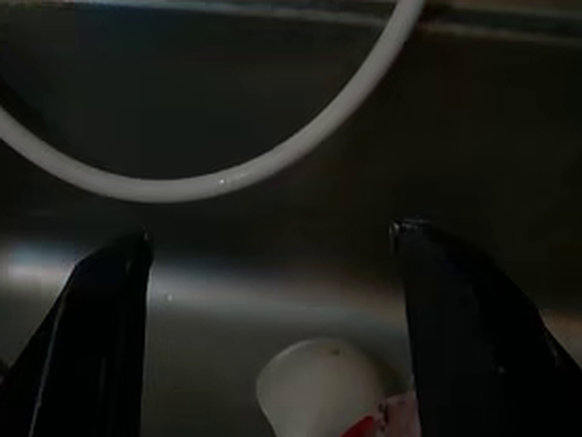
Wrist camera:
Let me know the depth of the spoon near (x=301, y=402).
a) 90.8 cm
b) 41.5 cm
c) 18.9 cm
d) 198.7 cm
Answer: b) 41.5 cm
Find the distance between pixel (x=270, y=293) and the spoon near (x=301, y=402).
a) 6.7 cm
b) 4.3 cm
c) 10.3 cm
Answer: a) 6.7 cm
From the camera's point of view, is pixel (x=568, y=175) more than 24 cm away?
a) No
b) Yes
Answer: b) Yes
